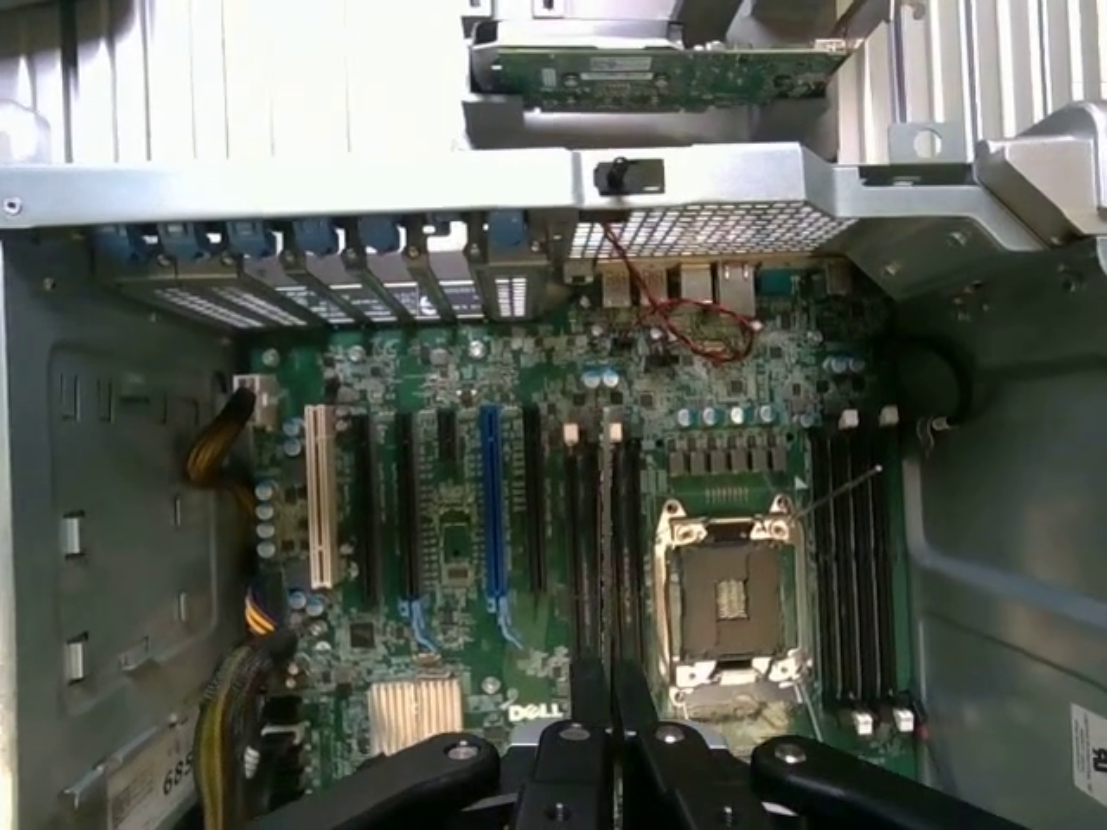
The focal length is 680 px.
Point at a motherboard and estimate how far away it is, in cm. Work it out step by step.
Pixel: (497, 500)
Opposite edges: (256, 547), (897, 513)
Apparent span = √((897 - 256)² + (547 - 513)²) = 642 px
Real span ≈ 31.7 cm
Depth = focal length × real span / apparent span = 680 × 31.7 / 642 = 33.6 cm
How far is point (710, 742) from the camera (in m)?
0.099
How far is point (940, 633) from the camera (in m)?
0.322
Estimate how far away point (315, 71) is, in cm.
35.6
